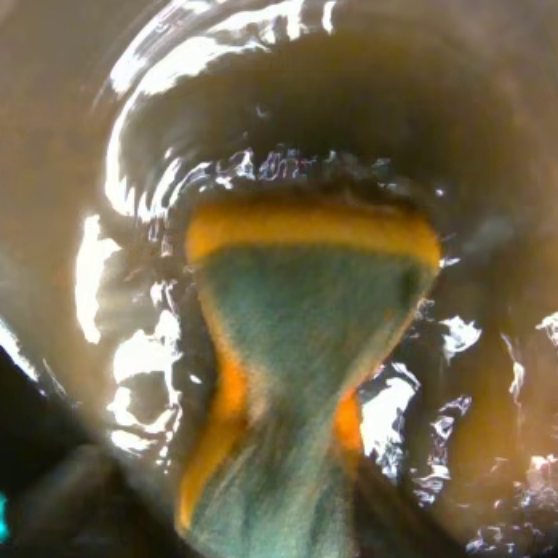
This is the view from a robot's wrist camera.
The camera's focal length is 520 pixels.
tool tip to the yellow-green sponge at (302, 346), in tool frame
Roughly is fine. 0.02 m to the right, 0.01 m up, 0.02 m forward
